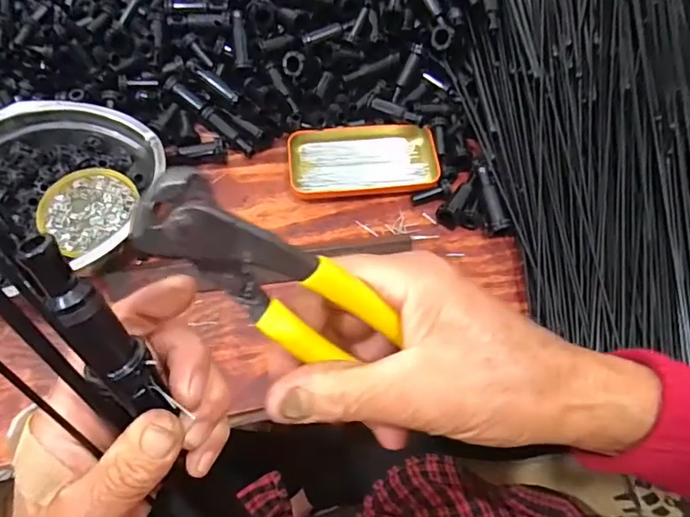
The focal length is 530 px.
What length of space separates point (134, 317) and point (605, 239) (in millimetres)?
398

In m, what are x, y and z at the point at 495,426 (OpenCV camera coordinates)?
(0.054, 0.060, 0.191)

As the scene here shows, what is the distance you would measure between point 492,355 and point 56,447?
175 mm

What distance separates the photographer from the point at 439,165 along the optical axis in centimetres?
52.4

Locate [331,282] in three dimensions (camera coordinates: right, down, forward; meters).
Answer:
(-0.005, 0.009, 0.196)

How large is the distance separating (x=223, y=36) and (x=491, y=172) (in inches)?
12.20

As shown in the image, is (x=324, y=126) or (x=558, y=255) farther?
(x=324, y=126)

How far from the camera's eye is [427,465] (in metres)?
0.600

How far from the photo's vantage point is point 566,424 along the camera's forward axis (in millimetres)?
196

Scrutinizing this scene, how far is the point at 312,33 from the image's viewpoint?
1.835ft

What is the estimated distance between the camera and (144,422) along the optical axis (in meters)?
0.208

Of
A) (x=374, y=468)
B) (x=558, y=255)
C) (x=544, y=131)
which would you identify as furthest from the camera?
(x=374, y=468)

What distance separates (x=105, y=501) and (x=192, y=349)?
65mm

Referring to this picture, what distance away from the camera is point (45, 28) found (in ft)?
1.776

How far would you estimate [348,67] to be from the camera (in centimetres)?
56.9

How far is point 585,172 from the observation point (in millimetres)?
492

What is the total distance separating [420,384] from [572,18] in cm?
51.0

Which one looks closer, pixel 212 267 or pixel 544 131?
pixel 212 267

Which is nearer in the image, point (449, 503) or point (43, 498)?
point (43, 498)

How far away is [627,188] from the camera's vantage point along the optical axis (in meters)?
0.478

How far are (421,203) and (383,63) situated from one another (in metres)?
0.170

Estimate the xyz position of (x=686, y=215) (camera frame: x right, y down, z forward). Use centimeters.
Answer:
(29.9, -3.7, 46.8)

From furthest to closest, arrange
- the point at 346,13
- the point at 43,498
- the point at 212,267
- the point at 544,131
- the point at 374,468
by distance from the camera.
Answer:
the point at 374,468 → the point at 346,13 → the point at 544,131 → the point at 43,498 → the point at 212,267
